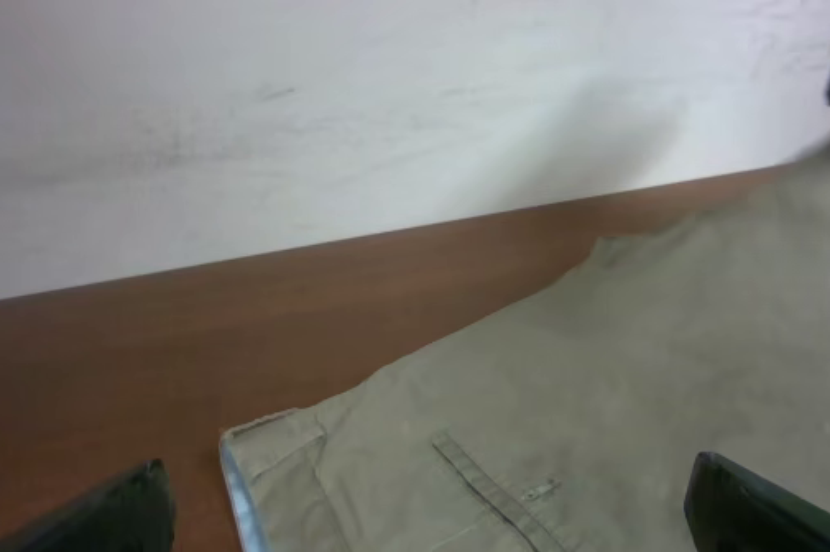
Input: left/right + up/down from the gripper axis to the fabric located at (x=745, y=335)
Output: Move 22.9 centimetres to the right and 12.5 centimetres down.
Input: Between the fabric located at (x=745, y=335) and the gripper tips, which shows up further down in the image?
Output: In the image, the gripper tips appear further down.
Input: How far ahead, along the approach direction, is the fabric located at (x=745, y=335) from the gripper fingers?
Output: The fabric located at (x=745, y=335): 26.9 centimetres.
